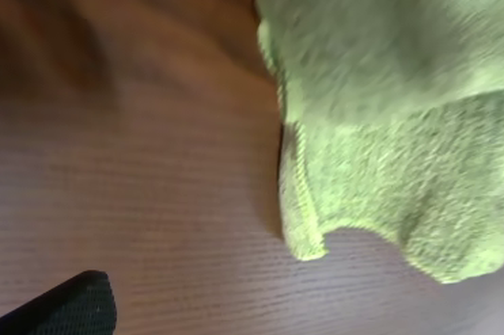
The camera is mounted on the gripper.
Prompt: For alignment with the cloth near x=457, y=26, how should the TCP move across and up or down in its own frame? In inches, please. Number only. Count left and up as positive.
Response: -1.8, 1.7

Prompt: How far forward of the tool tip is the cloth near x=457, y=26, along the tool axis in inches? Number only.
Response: 2.4

